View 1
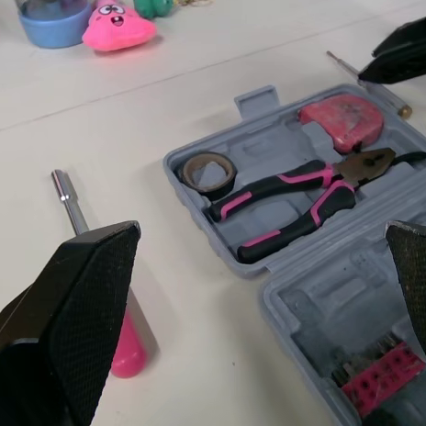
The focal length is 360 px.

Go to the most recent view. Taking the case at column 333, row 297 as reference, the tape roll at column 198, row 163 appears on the left side in the photo.
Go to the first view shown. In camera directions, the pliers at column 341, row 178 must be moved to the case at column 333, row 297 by 2.2 centimeters to the left, 7.7 centimeters down and 5.5 centimeters back.
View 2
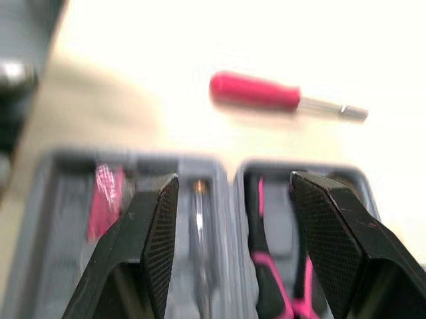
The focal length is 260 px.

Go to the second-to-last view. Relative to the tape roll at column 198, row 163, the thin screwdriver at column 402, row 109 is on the right in the image.
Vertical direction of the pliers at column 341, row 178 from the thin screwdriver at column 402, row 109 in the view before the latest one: down
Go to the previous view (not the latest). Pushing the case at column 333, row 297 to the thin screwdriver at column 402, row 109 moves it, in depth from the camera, farther
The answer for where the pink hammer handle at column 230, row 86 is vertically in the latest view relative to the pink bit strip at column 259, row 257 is up.
